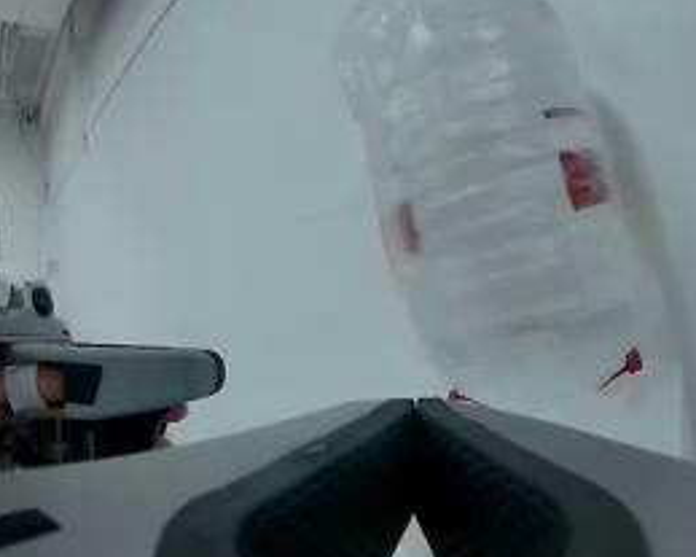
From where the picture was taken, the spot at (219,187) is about 1.157 metres away.
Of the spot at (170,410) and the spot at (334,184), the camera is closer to the spot at (170,410).
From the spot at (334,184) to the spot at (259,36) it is 0.491 metres.
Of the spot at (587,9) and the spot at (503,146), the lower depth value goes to the spot at (503,146).
